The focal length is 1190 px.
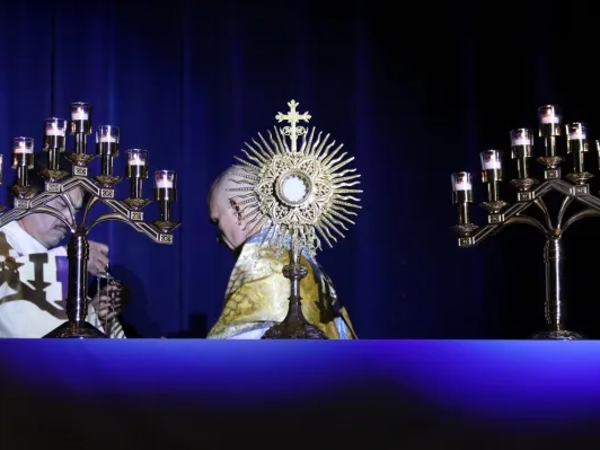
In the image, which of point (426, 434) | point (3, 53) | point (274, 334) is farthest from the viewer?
point (3, 53)

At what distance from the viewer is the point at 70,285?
2.85 meters

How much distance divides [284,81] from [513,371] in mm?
2856

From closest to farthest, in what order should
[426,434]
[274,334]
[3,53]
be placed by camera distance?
[426,434] < [274,334] < [3,53]

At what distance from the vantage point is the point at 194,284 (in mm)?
4305

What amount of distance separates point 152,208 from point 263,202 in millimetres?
1555

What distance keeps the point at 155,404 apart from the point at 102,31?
2.83 m

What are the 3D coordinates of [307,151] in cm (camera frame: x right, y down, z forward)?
(2, -18, 293)

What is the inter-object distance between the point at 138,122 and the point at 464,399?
2.84 metres

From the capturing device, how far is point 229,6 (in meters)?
4.29

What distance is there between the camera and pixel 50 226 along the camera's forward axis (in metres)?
3.83

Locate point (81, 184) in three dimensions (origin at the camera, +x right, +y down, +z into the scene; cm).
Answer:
(-54, -10, 298)

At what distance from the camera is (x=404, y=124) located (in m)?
4.41

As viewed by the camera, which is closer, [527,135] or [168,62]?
[527,135]

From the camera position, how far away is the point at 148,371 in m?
1.58

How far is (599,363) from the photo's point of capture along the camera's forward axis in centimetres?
157

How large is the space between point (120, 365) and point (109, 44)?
276 cm

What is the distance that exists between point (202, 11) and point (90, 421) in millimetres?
2919

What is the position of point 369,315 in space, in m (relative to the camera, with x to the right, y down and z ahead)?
(0.25, 0.33, 4.35)

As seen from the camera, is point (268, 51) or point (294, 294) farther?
point (268, 51)

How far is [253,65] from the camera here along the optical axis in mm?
4307

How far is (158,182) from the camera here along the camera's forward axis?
300 cm
